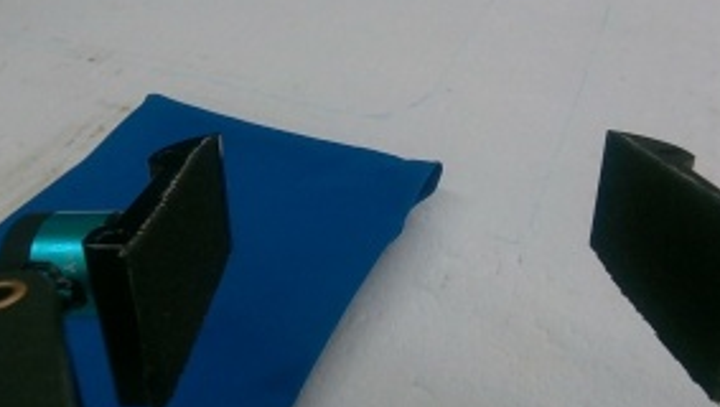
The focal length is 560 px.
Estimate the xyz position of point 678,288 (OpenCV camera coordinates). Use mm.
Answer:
(48, 13, 85)

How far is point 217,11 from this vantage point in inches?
15.45

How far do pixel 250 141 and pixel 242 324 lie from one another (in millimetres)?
97

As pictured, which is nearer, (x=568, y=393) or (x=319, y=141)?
(x=568, y=393)

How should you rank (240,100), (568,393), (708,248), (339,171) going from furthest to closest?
(240,100), (339,171), (568,393), (708,248)

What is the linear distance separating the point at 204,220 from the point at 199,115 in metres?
0.20

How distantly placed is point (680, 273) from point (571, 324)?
0.393 ft

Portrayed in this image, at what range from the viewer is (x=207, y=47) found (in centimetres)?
35.7

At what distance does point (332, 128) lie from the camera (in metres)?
0.28

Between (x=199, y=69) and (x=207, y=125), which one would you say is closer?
(x=207, y=125)

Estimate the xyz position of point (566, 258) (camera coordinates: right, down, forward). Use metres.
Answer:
(0.079, 0.021, 0.215)

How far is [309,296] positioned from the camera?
0.684 ft

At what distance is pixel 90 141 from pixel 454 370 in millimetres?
231

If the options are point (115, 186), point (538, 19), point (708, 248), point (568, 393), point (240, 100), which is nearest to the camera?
point (708, 248)

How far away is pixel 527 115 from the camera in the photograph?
0.901ft

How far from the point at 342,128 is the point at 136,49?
0.18 meters

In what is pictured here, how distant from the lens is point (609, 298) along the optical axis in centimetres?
20.2

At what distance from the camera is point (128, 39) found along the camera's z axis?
37.7cm

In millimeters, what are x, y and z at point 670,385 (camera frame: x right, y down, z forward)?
(98, 57, 179)

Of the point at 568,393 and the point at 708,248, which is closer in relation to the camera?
the point at 708,248

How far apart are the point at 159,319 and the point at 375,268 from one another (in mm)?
148

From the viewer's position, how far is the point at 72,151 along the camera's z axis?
0.972ft

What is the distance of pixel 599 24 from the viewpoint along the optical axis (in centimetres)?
32.3
